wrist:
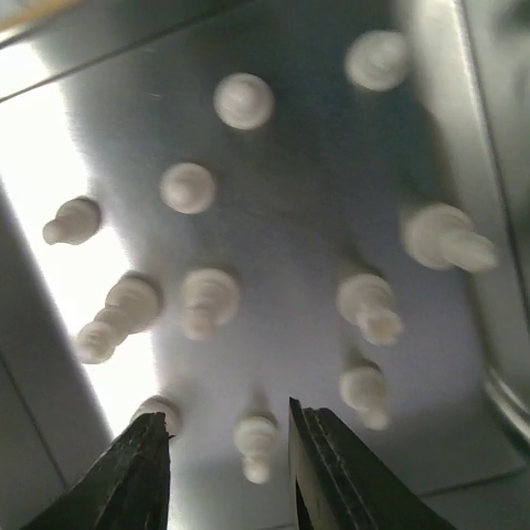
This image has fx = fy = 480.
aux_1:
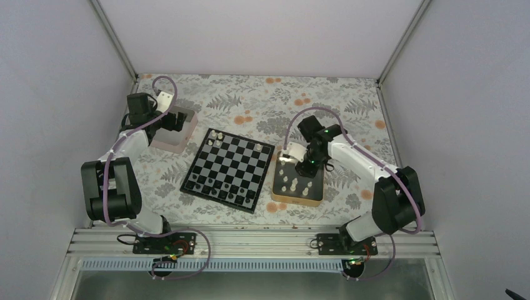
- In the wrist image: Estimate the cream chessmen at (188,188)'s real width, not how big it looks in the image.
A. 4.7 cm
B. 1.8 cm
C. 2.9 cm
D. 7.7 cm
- B
